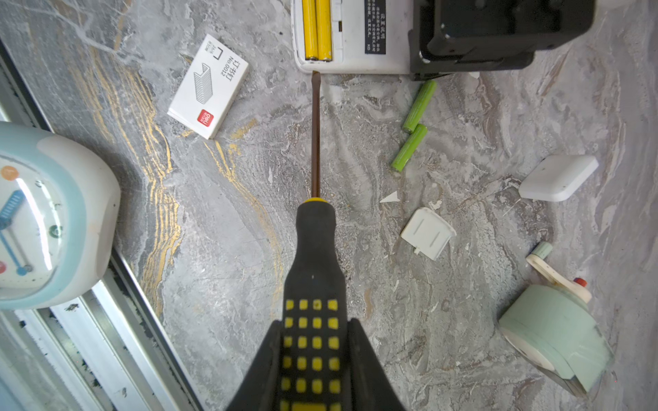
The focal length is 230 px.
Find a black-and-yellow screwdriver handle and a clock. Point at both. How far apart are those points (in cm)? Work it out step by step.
Black-and-yellow screwdriver handle: pixel (314, 370), depth ≈ 6.4 cm
Clock: pixel (60, 194), depth ≈ 12.9 cm
Gap in the image plane ≈ 15.0 cm
Depth gap = 12.9 − 6.4 = 6.5 cm
Distance = √(gap in the image plane² + depth gap²) = √(15.0² + 6.5²) = 16.3 cm
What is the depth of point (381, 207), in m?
0.213
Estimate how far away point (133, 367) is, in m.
0.190
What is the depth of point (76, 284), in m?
0.144
